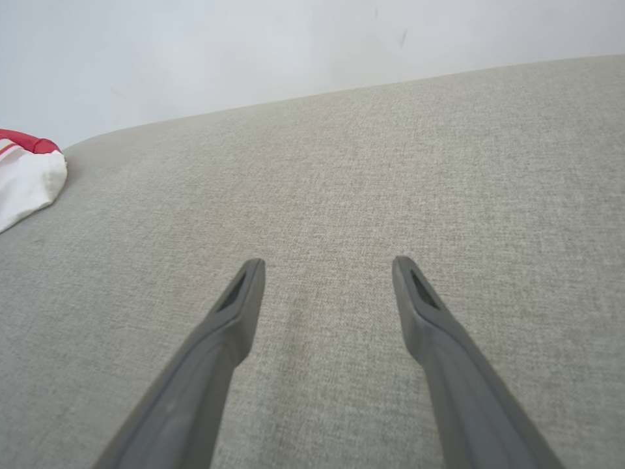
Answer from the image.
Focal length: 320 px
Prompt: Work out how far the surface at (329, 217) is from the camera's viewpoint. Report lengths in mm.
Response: 170 millimeters

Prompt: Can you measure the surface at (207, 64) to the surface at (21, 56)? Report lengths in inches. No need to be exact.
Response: 19 inches

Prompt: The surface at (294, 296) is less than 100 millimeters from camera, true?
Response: No

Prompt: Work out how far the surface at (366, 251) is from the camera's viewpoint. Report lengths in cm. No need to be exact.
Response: 15 centimeters

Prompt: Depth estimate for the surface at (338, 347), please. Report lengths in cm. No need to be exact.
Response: 12 centimeters

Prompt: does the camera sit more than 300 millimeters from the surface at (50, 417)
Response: No

